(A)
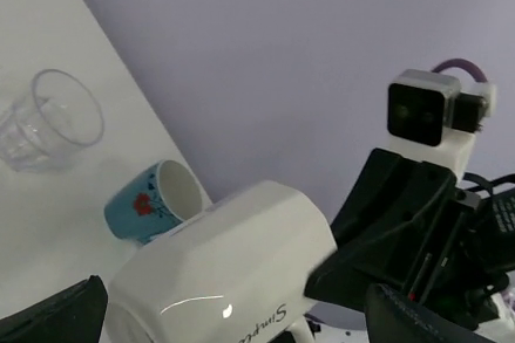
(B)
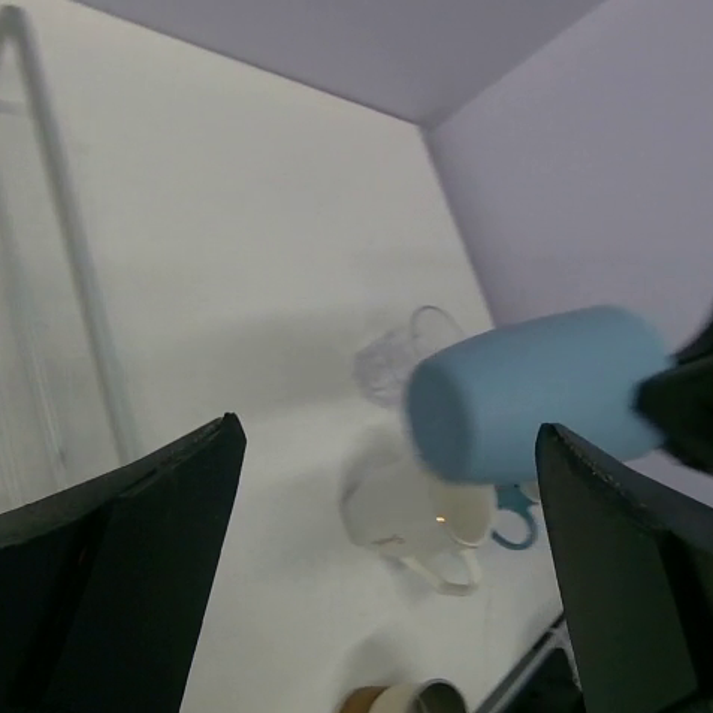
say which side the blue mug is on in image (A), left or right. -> left
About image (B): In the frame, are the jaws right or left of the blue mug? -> left
